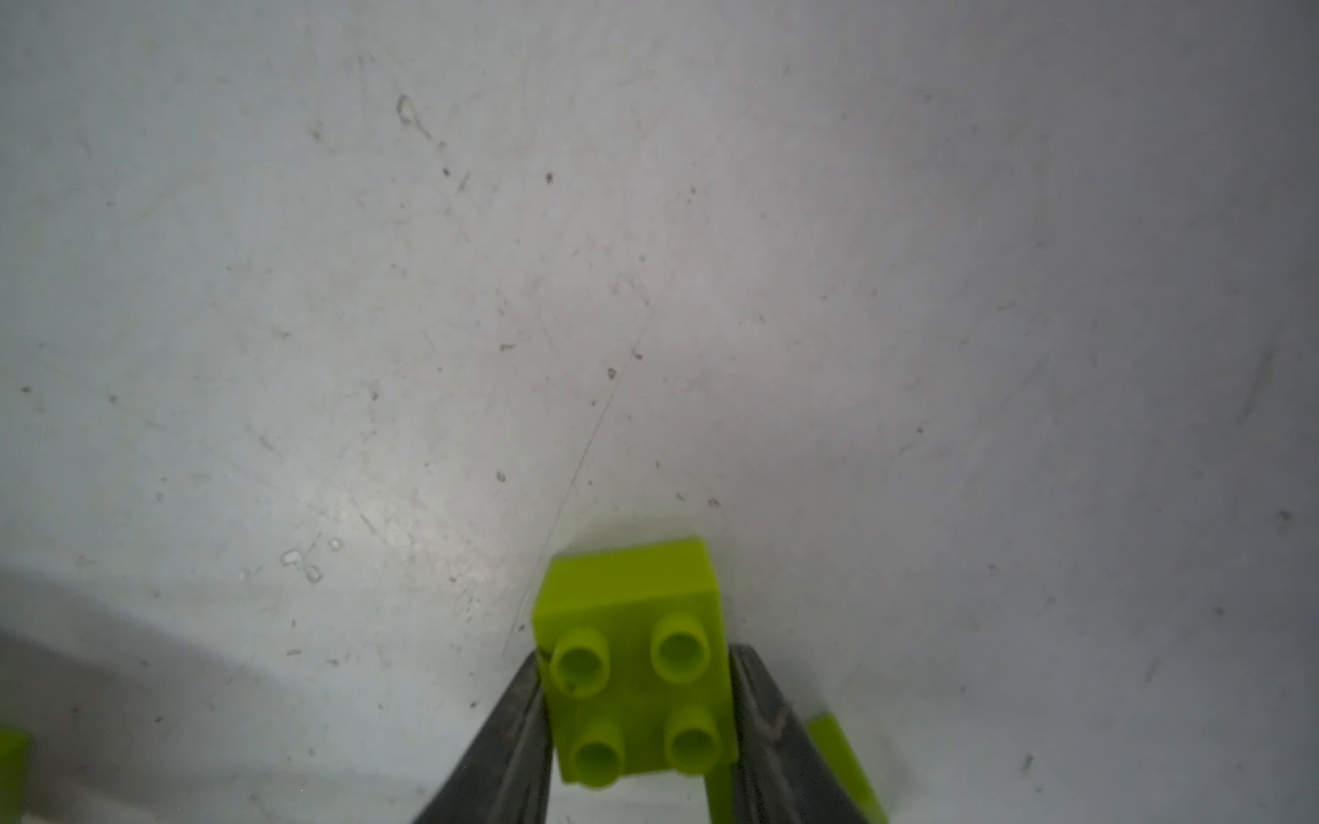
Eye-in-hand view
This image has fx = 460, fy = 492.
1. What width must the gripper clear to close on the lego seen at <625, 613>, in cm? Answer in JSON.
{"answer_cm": 3.2}
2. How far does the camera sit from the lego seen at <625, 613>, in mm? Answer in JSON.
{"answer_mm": 77}
